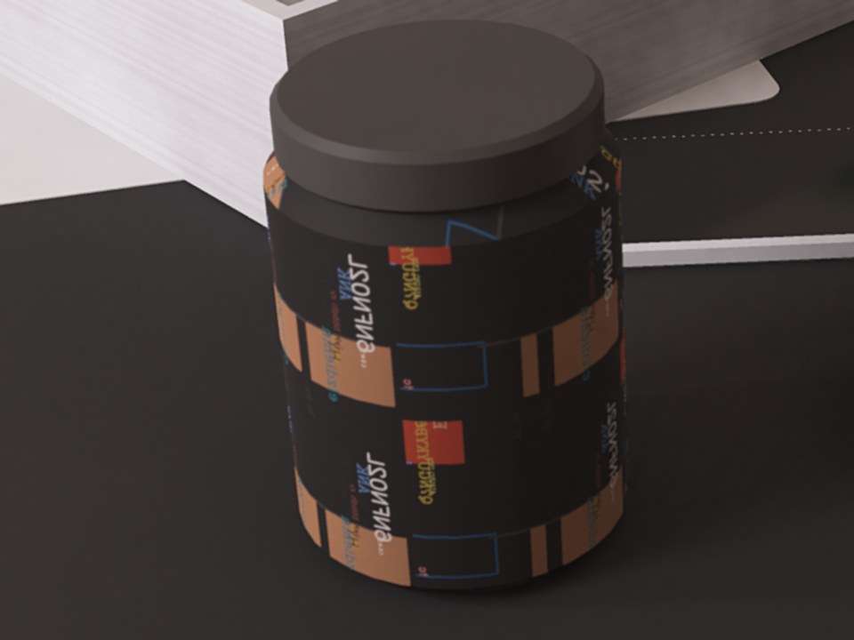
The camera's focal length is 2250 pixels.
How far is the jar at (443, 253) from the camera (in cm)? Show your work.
Actual span ≈ 13.4 cm
Endpoints: (437, 19), (452, 593)
Span in the image = √((452 − 437)² + (593 − 19)²) = 574 px
Distance = focal length × actual span ÷ span in the image = 2250 × 13.4 ÷ 574 = 52.5 cm
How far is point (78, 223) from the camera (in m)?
0.71
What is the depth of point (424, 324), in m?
0.49
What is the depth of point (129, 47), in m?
0.73
